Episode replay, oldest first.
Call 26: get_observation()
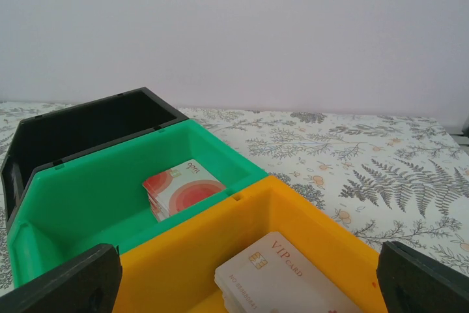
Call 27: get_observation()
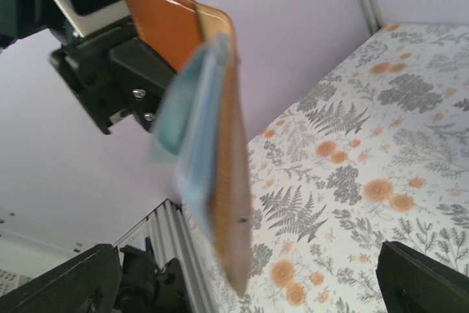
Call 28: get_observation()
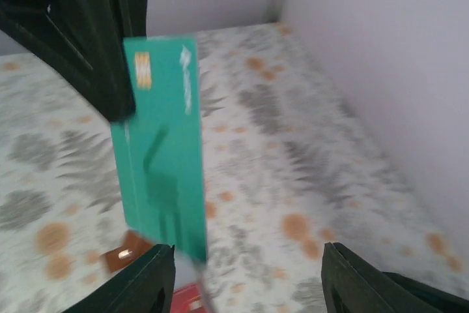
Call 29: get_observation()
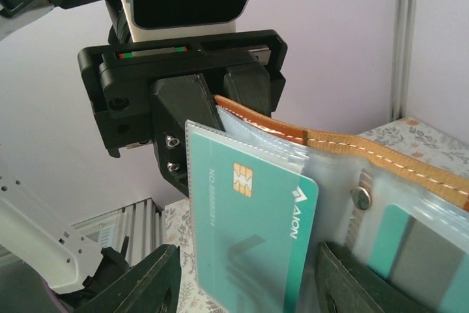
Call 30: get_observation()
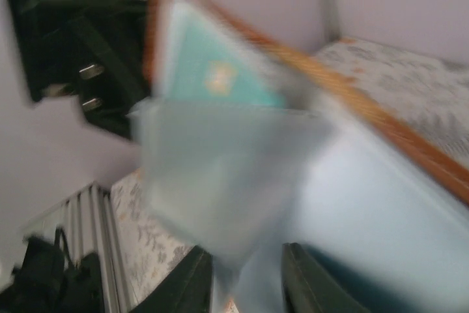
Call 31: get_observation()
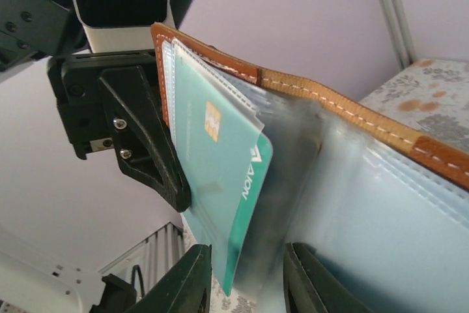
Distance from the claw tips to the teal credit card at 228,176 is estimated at 1.2 inches.
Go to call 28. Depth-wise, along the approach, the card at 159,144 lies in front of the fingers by 1.0 inches.
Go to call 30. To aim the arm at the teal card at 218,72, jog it 0.5 inches to the left and 2.3 inches up.
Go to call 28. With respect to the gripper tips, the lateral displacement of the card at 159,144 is 1.4 inches to the left.
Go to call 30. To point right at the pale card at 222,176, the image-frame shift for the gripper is up.
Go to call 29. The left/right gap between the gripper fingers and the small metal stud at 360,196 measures 1.1 inches to the right.
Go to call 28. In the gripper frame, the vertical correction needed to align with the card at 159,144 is 1.2 inches up.
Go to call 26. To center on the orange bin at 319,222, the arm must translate right.
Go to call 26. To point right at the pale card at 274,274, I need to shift 0.6 inches to the right and 2.9 inches down.
